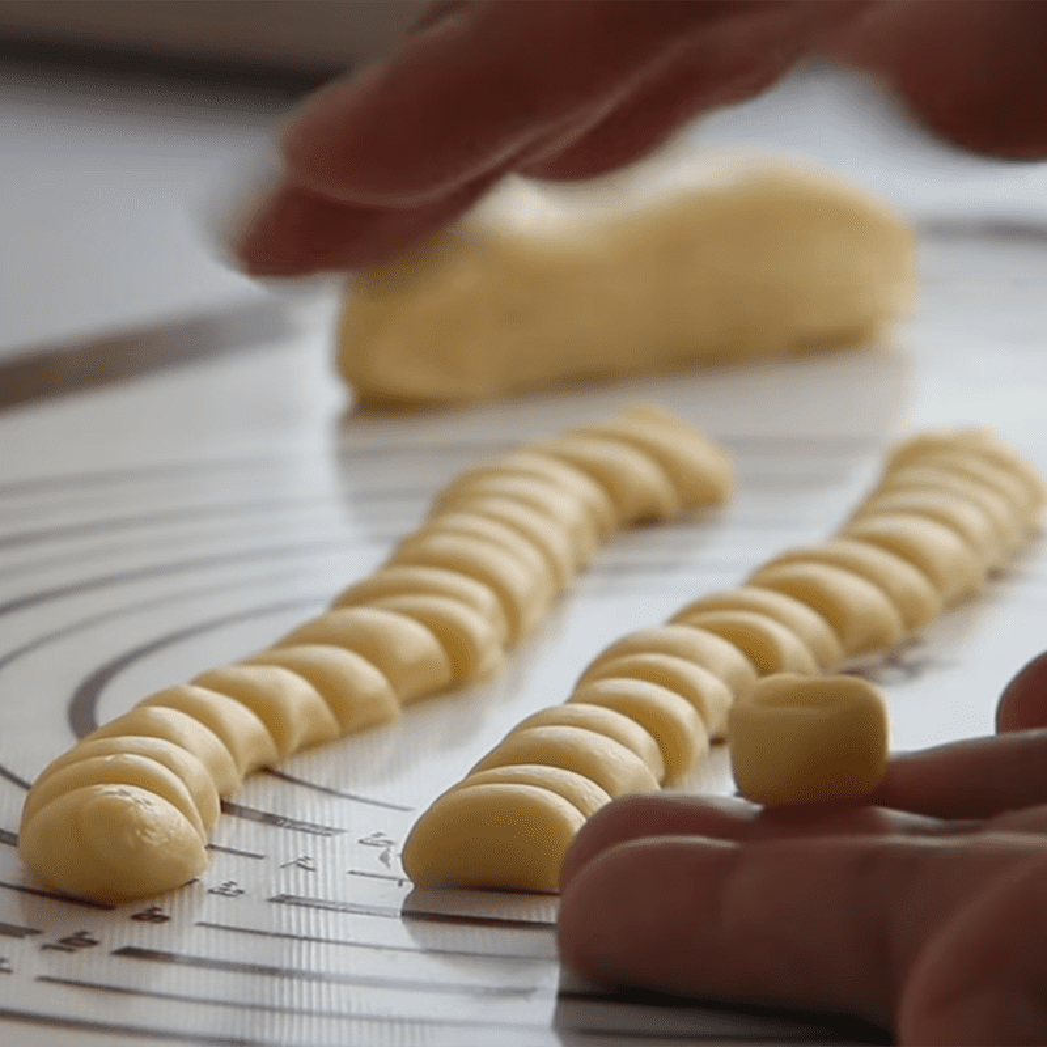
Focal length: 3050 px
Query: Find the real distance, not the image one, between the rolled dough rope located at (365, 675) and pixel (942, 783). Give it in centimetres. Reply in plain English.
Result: About 10.1 centimeters, straight-line.
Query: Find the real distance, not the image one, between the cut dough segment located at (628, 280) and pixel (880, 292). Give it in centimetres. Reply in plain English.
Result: About 6.5 centimeters, straight-line.
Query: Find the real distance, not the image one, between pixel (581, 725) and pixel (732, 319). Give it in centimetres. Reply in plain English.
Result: About 25.7 centimeters, straight-line.
